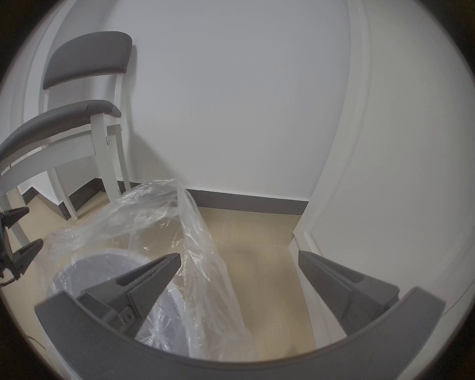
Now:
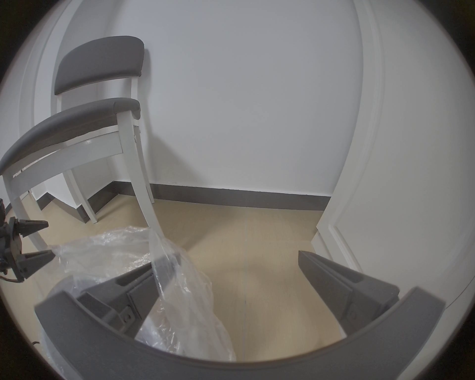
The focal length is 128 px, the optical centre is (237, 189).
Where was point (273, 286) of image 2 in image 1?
[246, 290]
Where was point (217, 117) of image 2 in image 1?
[198, 118]
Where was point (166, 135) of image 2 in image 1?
[146, 134]
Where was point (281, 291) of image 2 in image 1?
[254, 296]
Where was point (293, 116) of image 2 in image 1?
[274, 120]
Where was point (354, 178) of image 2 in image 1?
[330, 186]
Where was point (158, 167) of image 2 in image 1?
[138, 165]
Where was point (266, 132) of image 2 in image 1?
[246, 135]
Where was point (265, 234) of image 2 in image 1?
[242, 238]
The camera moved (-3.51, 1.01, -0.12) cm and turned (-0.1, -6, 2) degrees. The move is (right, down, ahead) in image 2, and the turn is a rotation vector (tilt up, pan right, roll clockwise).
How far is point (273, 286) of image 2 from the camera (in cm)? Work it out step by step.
In image 1: (246, 290)
Lens distortion: too large to triangulate
Depth by eye ≈ 30.8 cm
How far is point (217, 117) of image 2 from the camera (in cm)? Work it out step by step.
In image 1: (198, 118)
Lens distortion: too large to triangulate
Depth by eye ≈ 43.2 cm
